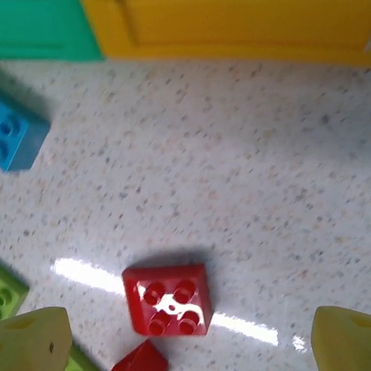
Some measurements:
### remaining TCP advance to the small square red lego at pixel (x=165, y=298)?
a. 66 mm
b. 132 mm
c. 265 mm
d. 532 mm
a.

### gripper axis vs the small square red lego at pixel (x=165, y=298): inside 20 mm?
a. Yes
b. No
b.

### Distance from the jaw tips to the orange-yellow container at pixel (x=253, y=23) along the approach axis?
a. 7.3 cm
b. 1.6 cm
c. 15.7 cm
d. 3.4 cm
a.

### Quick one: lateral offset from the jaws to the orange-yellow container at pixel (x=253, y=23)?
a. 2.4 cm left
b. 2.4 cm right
b.

